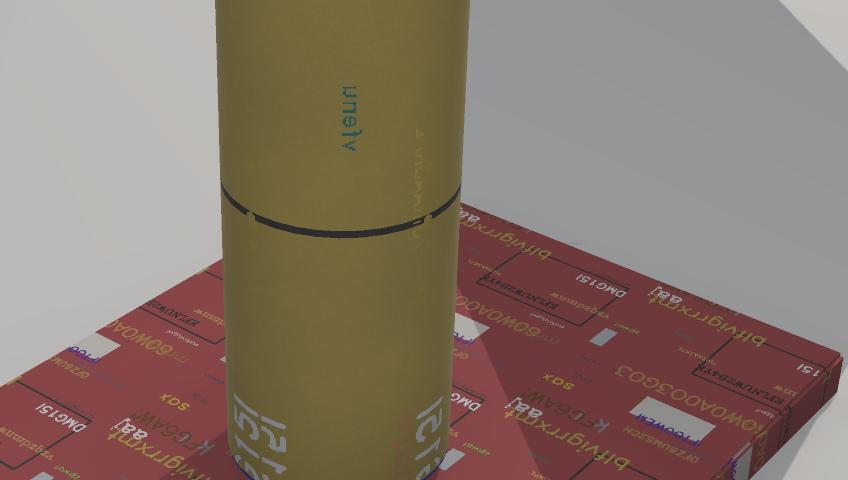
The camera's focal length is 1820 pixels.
- Distance from camera: which is greater, the surface at (361,348) or the surface at (482,219)?
- The surface at (482,219).
- Is the surface at (698,446) farther from the camera than the surface at (356,153)? Return a boolean.
- True
- the depth at the surface at (356,107)?
- Approximately 36.3 cm.
- Checking: how far is the surface at (482,219) from the surface at (698,446)?
- Approximately 11.9 cm.
- Depth reading at the surface at (290,436)?
- Approximately 40.6 cm.
- What's the length of the vector from the surface at (361,348) to the surface at (356,107)?
- Approximately 5.8 cm.
